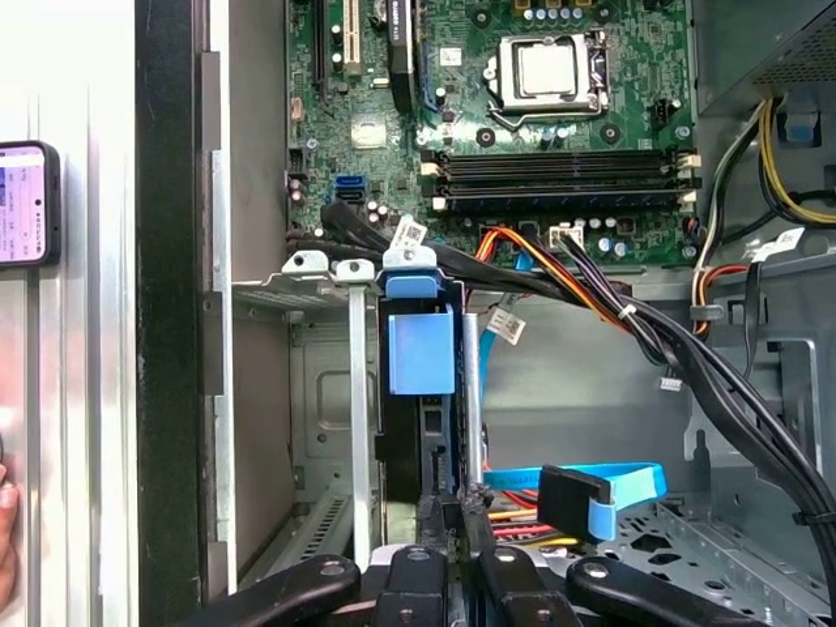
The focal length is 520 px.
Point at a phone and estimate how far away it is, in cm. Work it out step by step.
Location: (26, 203)
Edges: (30, 140), (30, 265)
Span in pixels = 265 − 140 = 125 px
Real span ≈ 7.9 cm
Distance = focal length × real span / span in pixels = 520 × 7.9 / 125 = 32.9 cm
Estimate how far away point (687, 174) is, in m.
0.302
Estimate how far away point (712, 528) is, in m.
0.287
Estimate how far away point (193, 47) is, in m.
0.156
